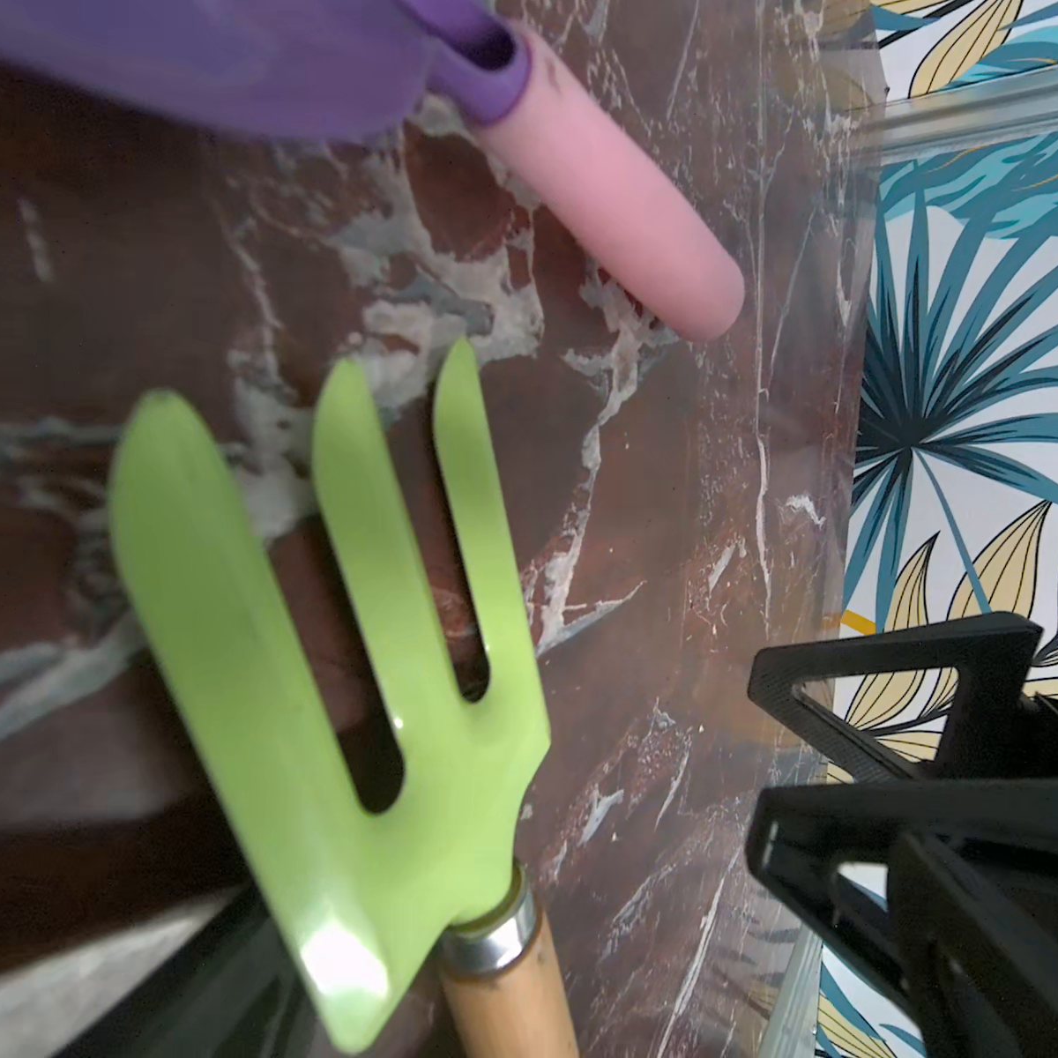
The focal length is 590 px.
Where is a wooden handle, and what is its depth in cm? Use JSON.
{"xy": [506, 1008], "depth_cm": 11.6}
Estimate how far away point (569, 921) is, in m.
0.17
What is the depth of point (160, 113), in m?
0.07
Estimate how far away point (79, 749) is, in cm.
6.9
